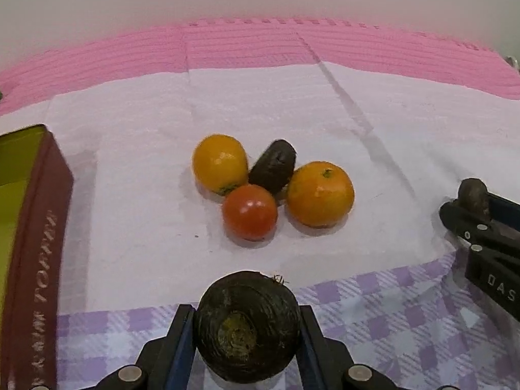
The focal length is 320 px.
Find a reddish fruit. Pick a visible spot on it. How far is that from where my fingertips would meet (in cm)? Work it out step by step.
Where the fingertips would meet: pixel (245, 315), depth: about 13.1 cm
Reddish fruit: pixel (249, 208), depth: about 17.0 cm
Ahead = object depth - fingertip depth = 17.0 - 13.1 = 3.9 cm
Right of the fingertips: about 0.2 cm
Down from the fingertips: about -4.9 cm
Straight-line distance = sqrt(ahead^2 + right^2 + down^2) = sqrt(3.9^2 + 0.2^2 + (-4.9)^2) = 6.3 cm
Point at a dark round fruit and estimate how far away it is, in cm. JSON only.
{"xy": [246, 318], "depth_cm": 10.3}
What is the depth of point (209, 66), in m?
0.303
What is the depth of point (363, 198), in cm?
20.8
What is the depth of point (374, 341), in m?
0.154
